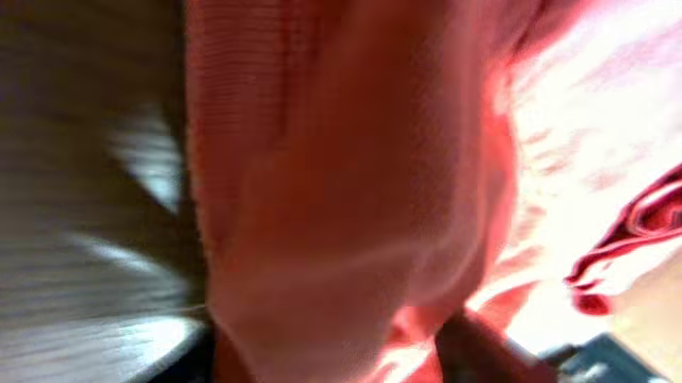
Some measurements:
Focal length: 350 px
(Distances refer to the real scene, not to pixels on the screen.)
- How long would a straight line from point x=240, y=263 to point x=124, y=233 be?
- 0.023 meters
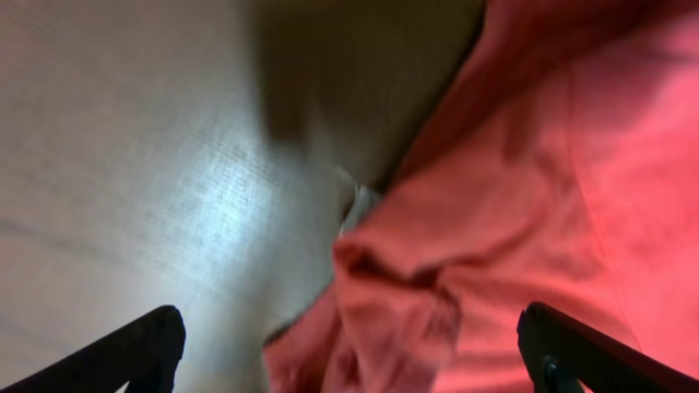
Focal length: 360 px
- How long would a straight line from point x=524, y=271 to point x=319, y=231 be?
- 0.100 meters
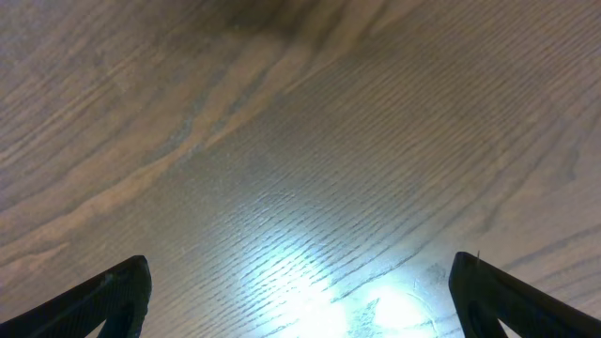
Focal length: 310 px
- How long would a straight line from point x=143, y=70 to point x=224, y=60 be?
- 0.063 meters
